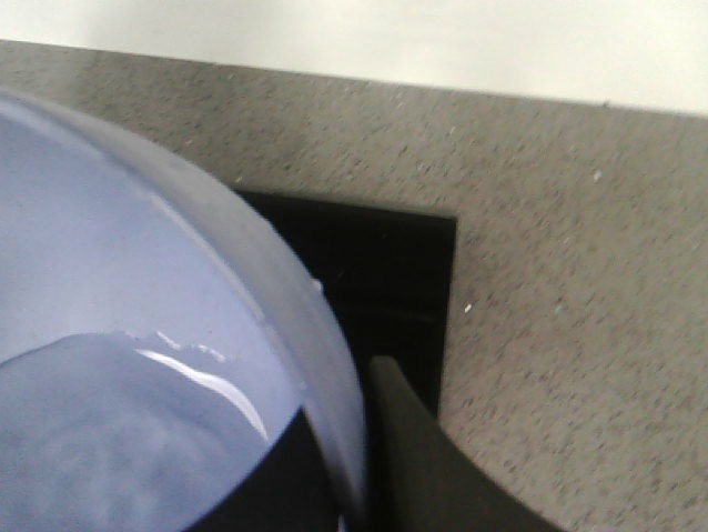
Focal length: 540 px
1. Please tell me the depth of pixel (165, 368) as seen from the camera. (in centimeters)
16.7 cm
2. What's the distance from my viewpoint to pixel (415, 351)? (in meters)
0.349 m
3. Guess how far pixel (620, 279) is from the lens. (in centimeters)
36.5 cm
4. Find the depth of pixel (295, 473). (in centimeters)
7.5 cm
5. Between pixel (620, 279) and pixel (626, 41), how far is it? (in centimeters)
16.2 cm
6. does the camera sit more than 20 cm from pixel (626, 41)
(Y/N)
Y
